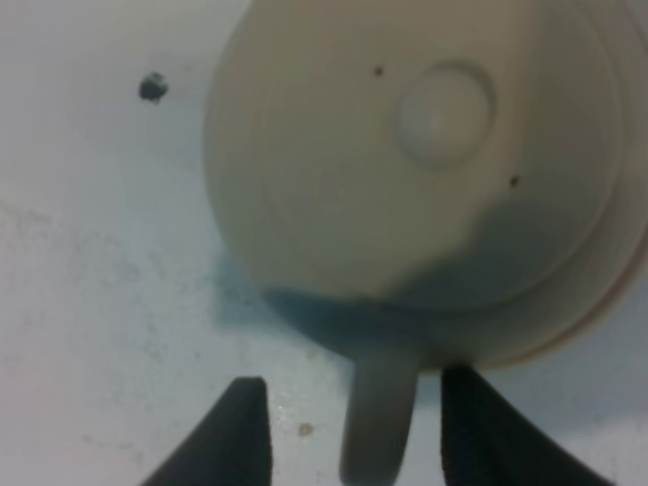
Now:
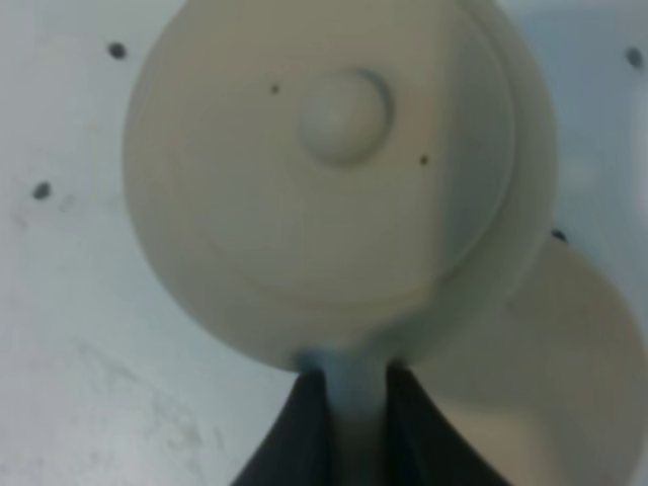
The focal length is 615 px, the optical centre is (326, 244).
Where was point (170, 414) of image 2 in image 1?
[99, 256]
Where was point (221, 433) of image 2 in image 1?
[163, 264]
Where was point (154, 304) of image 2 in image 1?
[44, 131]
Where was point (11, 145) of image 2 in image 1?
out of view
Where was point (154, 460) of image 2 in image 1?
[96, 312]
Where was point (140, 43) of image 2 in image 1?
out of view
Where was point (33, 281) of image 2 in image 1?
out of view
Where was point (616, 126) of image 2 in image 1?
out of view
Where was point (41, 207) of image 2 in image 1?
out of view
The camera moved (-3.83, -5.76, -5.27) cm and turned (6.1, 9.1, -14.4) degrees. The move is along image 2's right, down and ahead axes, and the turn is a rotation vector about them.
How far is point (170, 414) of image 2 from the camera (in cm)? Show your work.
Same point in image 1: (99, 256)
Lens distortion: small
Corrected for the turn = (99, 256) rotated by (-6.1, -9.1, 14.4) degrees = (-24, 250)
Disparity in x = -24 - 170 = -194 px
Pixels from centre = -24 - 326 = -350 px
Depth = (focal length * move right - pixels from centre * move ahead) / disparity = (615 * (-3.83) - (-350) * (-5.27)) / (-194) = (-2355.45 - 1844.5) / (-194) = -4199.95 / (-194) = 21.6 cm
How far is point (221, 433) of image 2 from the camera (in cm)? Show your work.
Same point in image 1: (163, 264)
Lens distortion: small
Corrected for the turn = (163, 264) rotated by (-6.1, -9.1, 14.4) degrees = (44, 276)
Disparity in x = 44 - 221 = -177 px
Pixels from centre = 44 - 326 = -282 px
Depth = (focal length * move right - pixels from centre * move ahead) / disparity = (615 * (-3.83) - (-282) * (-5.27)) / (-177) = (-2355.45 - 1486.14) / (-177) = -3841.59 / (-177) = 21.7 cm
